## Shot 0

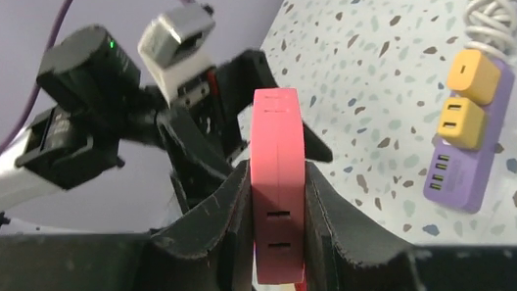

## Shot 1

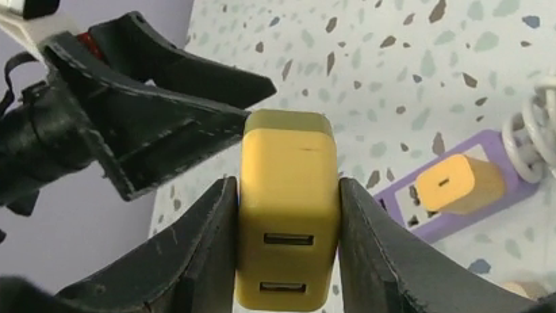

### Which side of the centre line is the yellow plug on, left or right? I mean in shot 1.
right

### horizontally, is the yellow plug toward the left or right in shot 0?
right

